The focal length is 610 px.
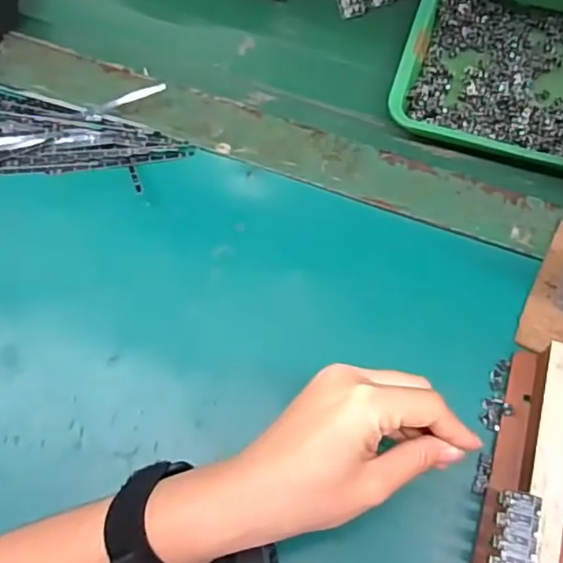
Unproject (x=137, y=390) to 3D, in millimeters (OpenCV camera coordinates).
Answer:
(-89, 70, 401)

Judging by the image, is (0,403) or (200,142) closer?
(0,403)

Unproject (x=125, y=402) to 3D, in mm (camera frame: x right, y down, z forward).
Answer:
(-96, 77, 400)

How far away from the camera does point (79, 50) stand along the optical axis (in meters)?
0.516

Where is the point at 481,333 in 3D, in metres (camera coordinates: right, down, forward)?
(0.134, 0.035, 0.391)

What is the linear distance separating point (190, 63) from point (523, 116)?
0.879 ft

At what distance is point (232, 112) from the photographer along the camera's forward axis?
47.9 cm

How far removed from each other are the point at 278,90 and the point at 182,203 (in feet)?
0.405

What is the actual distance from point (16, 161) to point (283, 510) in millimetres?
342

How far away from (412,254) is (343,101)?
0.147 meters

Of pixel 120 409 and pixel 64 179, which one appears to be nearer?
pixel 120 409

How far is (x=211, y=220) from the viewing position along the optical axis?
444mm

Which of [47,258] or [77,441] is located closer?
[77,441]

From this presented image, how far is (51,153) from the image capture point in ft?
1.558

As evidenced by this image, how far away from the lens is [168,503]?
291 millimetres

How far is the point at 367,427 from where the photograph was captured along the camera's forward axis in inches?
10.63

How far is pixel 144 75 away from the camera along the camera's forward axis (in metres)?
0.502

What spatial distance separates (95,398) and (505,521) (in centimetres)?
25.9

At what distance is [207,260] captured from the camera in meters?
0.431

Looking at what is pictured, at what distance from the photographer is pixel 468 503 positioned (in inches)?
13.91

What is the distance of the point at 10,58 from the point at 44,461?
326mm
